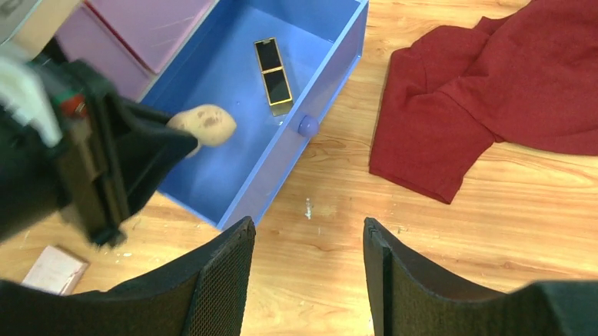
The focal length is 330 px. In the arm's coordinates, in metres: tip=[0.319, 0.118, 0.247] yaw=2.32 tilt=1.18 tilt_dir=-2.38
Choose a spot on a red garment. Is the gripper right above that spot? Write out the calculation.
Red garment: at (535, 80)
Going straight down, the gripper lands at: (327, 263)
Error right in the picture: about 0.259 m
Error up in the picture: about 0.217 m
Picture right, in the arm's axes = (cos(yaw), sin(yaw)) = (cos(2.32), sin(2.32)) = (-0.681, 0.732)
Picture up, in the arm's axes = (-sin(yaw), cos(yaw)) = (-0.732, -0.681)
Move = error right * picture right + error up * picture up = 0.259 * (-0.681, 0.732) + 0.217 * (-0.732, -0.681) = (-0.335, 0.042) m
Target = tip + move = (0.319, 0.118) + (-0.335, 0.042) = (-0.016, 0.160) m
Length of the move = sqrt((-0.335)^2 + 0.042^2) = 0.338 m
Lined up (within 0.02 m)? 0.338 >= 0.02, so no
